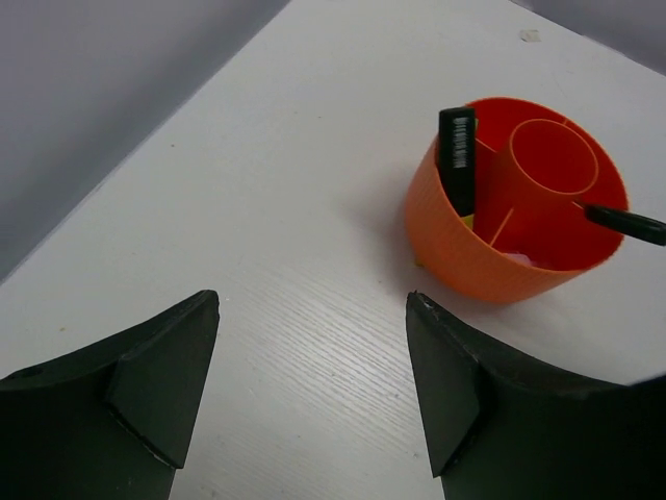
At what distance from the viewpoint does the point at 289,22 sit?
0.47m

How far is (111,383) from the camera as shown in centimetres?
7.8

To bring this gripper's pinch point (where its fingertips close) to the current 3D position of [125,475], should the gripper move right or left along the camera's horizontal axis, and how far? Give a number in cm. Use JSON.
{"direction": "left", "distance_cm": 3.6}

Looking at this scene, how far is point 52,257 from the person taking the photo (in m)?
0.32

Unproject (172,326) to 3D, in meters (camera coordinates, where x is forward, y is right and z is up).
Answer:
(0.108, -0.040, -0.019)

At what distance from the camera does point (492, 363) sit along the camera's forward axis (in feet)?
0.27

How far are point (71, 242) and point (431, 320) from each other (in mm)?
314

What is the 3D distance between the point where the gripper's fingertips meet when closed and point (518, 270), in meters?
0.18

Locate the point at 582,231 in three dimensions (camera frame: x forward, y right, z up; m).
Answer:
(0.292, 0.186, 0.016)

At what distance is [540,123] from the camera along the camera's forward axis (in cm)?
28.1

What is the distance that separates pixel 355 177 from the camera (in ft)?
1.27

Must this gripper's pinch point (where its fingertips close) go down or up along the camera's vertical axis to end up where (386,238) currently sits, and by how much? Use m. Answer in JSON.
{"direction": "up", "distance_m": 0.031}

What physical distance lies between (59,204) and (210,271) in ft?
0.52

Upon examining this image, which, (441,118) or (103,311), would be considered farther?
(103,311)

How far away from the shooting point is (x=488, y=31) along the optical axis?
508mm

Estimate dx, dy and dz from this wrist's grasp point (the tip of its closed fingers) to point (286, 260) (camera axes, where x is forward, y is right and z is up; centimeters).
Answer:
(19.2, -2.7, 1.1)

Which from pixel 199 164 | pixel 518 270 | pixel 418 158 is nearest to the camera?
pixel 518 270

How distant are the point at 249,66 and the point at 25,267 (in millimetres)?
283

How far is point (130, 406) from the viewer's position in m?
0.09

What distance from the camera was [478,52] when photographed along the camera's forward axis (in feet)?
1.60

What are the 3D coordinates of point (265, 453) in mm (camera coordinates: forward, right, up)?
(280, -41, -137)

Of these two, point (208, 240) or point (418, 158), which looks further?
point (418, 158)

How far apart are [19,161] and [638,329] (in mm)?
536

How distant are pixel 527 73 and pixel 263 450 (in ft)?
1.63

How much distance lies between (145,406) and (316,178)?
30.8 centimetres

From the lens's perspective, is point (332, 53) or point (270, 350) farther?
point (332, 53)

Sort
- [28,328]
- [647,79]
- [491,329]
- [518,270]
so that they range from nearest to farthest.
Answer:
[518,270], [28,328], [491,329], [647,79]
